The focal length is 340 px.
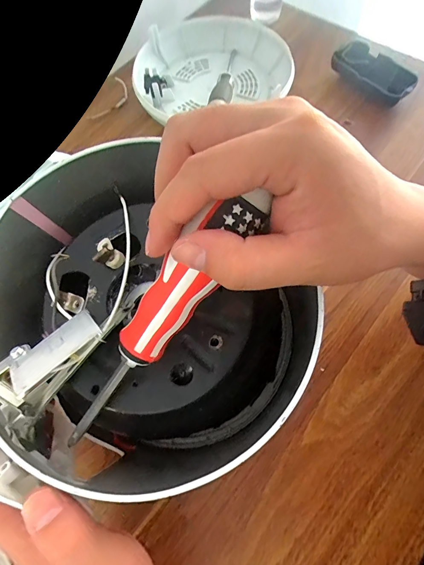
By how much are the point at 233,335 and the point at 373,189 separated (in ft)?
0.35

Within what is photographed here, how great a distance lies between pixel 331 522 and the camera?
26.8 centimetres

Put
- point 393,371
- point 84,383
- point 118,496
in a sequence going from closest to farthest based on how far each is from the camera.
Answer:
point 118,496, point 84,383, point 393,371

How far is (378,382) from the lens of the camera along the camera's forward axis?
30.6 cm

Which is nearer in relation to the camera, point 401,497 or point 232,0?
point 401,497

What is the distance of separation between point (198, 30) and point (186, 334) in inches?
19.79

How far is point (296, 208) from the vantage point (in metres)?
0.14

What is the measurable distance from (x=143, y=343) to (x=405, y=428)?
254 millimetres

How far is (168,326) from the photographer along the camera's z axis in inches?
6.84

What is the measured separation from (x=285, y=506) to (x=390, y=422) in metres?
0.12

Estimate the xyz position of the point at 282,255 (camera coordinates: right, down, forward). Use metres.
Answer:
(0.029, -0.011, 0.140)

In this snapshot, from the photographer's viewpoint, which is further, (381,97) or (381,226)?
(381,97)

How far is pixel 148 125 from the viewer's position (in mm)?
447

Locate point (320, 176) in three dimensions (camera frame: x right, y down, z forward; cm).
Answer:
(4.2, -4.1, 13.0)

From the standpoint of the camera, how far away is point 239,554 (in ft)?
0.86

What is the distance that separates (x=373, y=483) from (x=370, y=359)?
0.10m

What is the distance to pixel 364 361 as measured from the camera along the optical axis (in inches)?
12.28

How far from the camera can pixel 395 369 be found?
30.9 centimetres

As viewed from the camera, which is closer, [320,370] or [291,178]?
[291,178]

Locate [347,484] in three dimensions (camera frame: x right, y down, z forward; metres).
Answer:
(0.111, 0.166, 0.277)

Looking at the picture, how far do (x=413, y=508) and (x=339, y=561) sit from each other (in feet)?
0.23

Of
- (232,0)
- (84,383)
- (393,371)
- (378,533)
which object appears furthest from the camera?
(232,0)

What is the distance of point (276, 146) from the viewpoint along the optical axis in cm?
12.7
